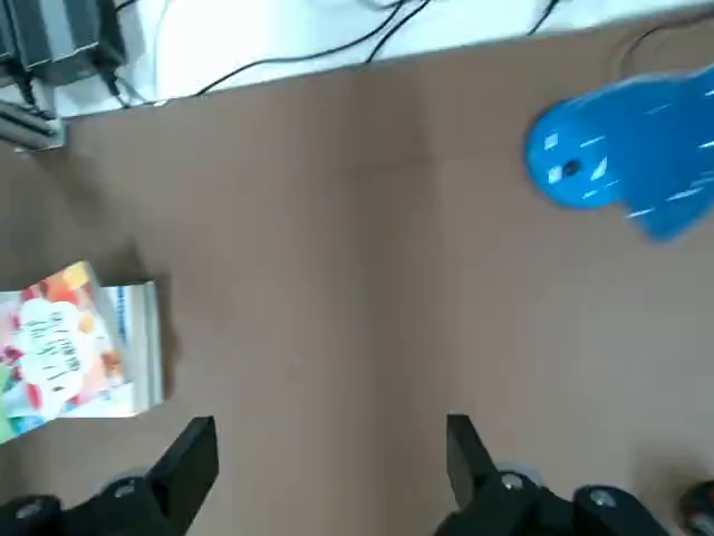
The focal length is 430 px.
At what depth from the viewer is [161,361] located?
0.599 m

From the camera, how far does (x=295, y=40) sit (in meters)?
0.584

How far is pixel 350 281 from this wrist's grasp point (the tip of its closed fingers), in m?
0.416

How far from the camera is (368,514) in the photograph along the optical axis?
561mm

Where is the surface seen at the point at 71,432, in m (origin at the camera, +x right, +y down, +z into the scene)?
(-0.410, 0.233, 0.613)

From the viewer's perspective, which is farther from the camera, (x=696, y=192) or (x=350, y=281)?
(x=350, y=281)

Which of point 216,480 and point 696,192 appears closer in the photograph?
point 696,192

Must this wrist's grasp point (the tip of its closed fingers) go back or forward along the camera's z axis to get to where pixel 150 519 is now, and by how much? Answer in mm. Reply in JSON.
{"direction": "back", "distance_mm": 74}

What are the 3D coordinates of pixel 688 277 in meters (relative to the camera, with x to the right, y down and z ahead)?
(0.402, 0.009, 0.522)

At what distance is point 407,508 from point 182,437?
51.4cm

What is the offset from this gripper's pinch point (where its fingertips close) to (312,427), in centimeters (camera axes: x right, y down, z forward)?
(-5.2, 15.4, 41.6)

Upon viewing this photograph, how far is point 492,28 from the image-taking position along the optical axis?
55.5 centimetres

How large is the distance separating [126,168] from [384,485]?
56.2 cm

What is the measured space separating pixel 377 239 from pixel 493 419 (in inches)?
10.73

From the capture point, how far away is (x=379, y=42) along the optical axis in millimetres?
571

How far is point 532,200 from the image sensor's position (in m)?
0.545

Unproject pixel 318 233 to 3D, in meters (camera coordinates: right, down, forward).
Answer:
(-0.053, -0.048, 0.576)

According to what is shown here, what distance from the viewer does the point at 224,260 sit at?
591 millimetres

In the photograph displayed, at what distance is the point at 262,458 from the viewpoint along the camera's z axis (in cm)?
57.9

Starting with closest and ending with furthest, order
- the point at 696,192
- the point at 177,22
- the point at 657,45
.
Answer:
the point at 696,192 → the point at 657,45 → the point at 177,22

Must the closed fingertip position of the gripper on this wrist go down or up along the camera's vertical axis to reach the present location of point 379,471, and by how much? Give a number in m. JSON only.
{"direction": "down", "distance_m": 0.208}

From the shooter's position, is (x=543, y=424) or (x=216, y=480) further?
(x=216, y=480)

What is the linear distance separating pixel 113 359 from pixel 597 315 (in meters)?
0.610

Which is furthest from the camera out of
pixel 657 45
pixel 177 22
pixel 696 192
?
pixel 177 22

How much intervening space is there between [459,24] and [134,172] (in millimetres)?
487

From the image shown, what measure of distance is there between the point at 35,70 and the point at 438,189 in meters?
0.570

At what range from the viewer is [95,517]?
0.296 feet
